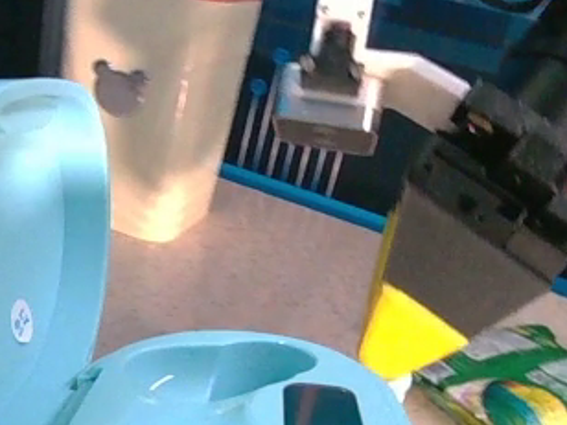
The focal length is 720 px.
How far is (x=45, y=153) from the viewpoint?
87 mm

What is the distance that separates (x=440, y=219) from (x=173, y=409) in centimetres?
18.7

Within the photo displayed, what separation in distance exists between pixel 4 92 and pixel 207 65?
19.14 inches

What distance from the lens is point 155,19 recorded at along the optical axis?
0.52 metres

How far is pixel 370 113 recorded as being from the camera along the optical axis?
0.28 meters

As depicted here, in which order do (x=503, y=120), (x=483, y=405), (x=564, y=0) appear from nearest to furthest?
(x=503, y=120)
(x=564, y=0)
(x=483, y=405)

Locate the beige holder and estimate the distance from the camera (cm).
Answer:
(162,89), 53.4 cm

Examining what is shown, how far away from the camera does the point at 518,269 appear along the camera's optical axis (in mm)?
248

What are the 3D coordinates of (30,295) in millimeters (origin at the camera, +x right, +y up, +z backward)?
(-31, -10, -85)

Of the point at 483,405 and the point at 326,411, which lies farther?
the point at 483,405

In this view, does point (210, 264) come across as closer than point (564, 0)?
No

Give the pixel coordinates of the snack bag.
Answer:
[540, 402]

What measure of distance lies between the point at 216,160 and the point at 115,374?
548 millimetres

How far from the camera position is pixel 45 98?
79 mm

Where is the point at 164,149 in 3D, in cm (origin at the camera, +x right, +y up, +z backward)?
(-9.3, 4.9, -55.3)

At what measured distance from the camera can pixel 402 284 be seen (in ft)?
0.82

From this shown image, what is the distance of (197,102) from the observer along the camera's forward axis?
21.64 inches

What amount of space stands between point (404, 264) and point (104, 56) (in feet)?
1.20

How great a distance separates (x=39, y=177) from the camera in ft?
0.28
